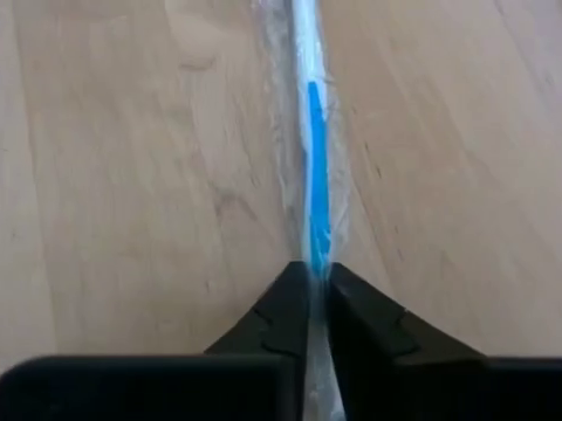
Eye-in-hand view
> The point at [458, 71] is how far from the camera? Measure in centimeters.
About 13.8 cm from the camera.
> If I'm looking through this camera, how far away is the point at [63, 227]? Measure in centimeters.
Estimated at 9.7 cm.
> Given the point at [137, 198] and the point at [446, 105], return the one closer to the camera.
The point at [137, 198] is nearer.
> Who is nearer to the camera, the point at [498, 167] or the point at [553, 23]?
The point at [498, 167].
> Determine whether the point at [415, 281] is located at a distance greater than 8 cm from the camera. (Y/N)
Y
